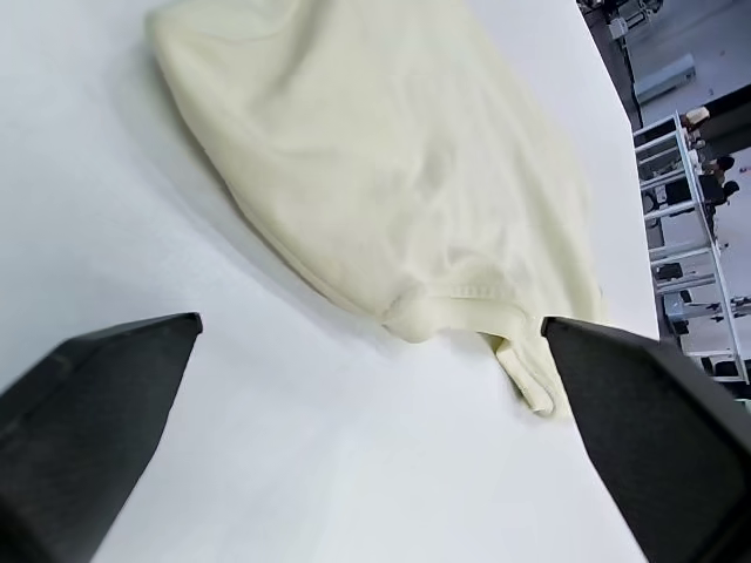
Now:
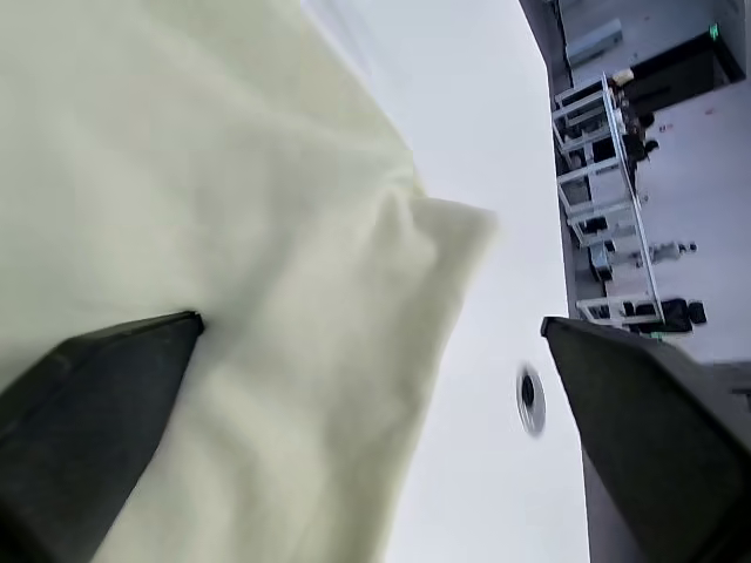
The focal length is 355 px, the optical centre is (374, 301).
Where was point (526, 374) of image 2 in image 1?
hidden
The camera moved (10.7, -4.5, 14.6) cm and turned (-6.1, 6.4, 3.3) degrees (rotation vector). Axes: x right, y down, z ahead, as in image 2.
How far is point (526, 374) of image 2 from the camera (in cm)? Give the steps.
In image 1: hidden, so can't triangulate
Estimated depth ≈ 27.0 cm
